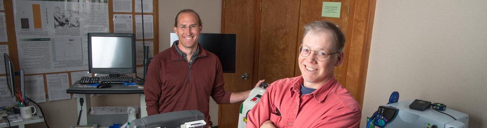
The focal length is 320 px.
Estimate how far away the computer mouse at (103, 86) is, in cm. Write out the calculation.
Opposite edges: (96, 87), (112, 86)
Real size ~ 13.4 cm
Size in the image = sqrt((112 - 96)**2 + (87 - 86)**2) = 16 px
Distance = focal length * real size / size in the image = 320 * 13.4 / 16 = 268.0 cm
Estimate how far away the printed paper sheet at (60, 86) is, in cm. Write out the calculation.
Opposite edges: (57, 73), (60, 100)
Real size ~ 25.6 cm
Size in the image = sqrt((60 - 57)**2 + (100 - 73)**2) = 27 px
Distance = focal length * real size / size in the image = 320 * 25.6 / 27 = 303.4 cm
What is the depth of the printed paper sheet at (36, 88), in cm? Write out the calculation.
Opposite edges: (38, 74), (38, 102)
Real size ~ 25.6 cm
Size in the image = 102 - 74 = 28 px
Distance = focal length * real size / size in the image = 320 * 25.6 / 28 = 292.6 cm
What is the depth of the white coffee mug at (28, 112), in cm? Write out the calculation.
Opposite edges: (20, 111), (36, 111)
Real size ~ 13.2 cm
Size in the image = 36 - 20 = 16 px
Distance = focal length * real size / size in the image = 320 * 13.2 / 16 = 264.0 cm
